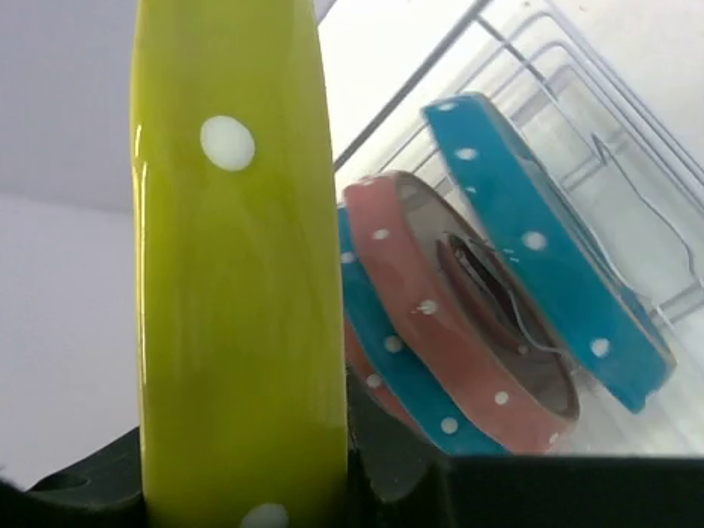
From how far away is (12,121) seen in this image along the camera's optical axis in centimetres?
48.9

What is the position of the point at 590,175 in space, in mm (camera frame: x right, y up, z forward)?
(158, 58, 409)

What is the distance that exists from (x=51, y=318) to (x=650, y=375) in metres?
0.444

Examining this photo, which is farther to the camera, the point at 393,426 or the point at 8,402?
the point at 8,402

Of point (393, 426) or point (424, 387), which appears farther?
point (424, 387)

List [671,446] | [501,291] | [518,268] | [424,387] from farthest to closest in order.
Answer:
[671,446] → [501,291] → [424,387] → [518,268]

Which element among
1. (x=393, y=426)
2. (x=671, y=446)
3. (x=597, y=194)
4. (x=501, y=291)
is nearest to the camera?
(x=393, y=426)

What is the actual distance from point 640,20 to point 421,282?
259mm

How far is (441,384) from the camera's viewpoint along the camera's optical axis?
26.1cm

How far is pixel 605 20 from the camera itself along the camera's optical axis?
0.411 metres

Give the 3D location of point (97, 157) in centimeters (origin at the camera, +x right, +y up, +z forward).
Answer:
(-24.9, 10.4, 56.3)

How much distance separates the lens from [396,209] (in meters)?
0.290

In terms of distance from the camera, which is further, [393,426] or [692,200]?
[692,200]

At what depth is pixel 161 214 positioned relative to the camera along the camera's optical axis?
0.233 ft

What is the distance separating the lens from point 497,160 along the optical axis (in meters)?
0.248

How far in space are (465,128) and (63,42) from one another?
0.363 m

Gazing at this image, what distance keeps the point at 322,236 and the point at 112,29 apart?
480 mm

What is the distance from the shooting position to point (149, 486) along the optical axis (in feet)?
0.218

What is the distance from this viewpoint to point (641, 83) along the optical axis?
39.4cm

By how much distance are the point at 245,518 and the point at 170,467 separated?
0.012 metres

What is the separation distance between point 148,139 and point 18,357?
1.450 feet

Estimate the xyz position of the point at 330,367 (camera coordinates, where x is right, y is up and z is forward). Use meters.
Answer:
(-0.003, -0.014, 0.078)

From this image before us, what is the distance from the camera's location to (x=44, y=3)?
43.3 centimetres
